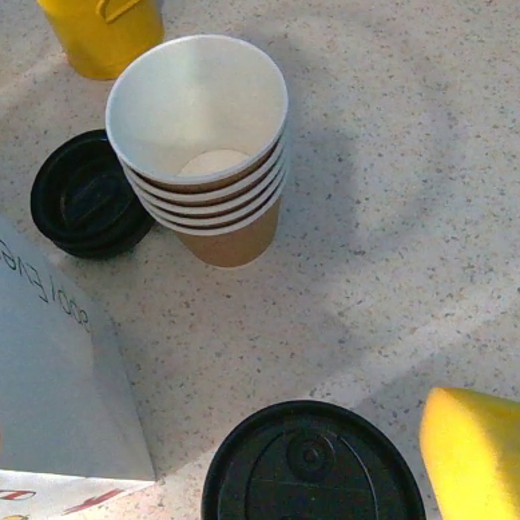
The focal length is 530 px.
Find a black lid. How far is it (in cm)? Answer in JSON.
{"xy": [306, 469], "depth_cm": 20.6}
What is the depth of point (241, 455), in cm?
21.7
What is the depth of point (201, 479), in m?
0.30
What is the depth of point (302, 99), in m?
0.41
